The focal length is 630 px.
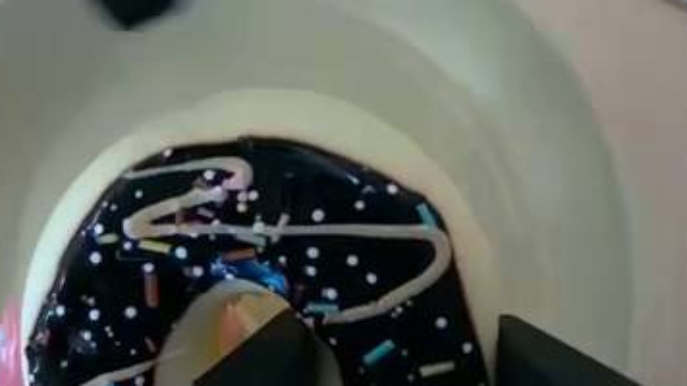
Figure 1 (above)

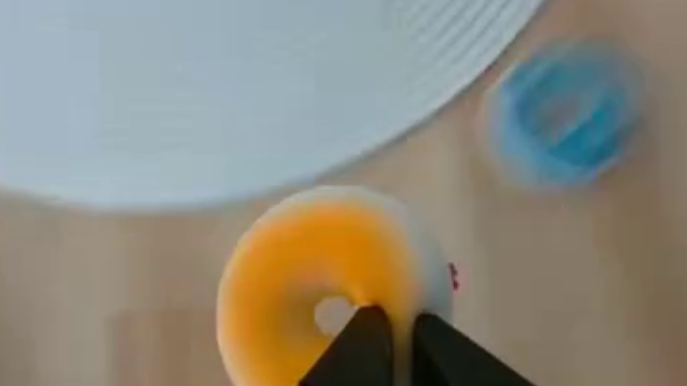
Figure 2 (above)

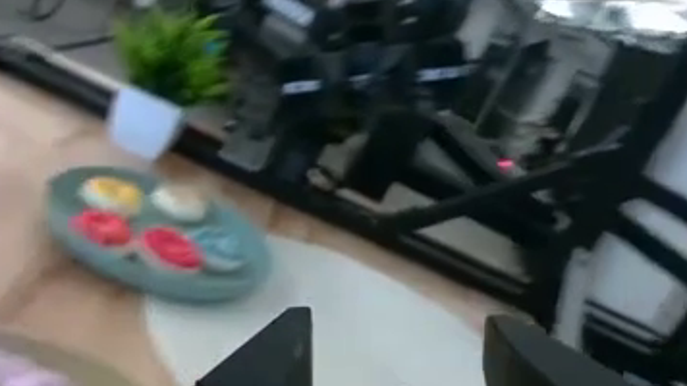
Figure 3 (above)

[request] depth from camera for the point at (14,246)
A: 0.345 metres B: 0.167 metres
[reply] A
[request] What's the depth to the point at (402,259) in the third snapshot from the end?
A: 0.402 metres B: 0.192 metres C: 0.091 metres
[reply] C
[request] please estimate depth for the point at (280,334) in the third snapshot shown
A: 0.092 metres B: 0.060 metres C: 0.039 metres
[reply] A
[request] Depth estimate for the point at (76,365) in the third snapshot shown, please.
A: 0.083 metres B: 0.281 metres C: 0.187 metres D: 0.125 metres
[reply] B
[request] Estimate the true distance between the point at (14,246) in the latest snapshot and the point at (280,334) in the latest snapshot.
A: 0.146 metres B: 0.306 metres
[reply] B
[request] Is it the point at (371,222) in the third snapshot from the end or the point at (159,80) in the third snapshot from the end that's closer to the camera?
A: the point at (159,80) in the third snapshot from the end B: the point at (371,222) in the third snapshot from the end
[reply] B
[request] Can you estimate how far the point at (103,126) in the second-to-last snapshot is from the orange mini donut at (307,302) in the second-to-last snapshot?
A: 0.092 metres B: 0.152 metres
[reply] B
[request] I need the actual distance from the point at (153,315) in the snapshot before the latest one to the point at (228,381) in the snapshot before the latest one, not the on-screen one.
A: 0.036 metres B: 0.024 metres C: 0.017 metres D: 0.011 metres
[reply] A
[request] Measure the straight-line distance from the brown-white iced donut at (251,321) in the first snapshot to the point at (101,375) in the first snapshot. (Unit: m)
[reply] 0.024 metres.
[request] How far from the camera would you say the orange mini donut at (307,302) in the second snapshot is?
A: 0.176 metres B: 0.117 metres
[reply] B
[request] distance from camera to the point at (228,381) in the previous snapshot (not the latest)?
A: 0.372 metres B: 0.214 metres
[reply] B
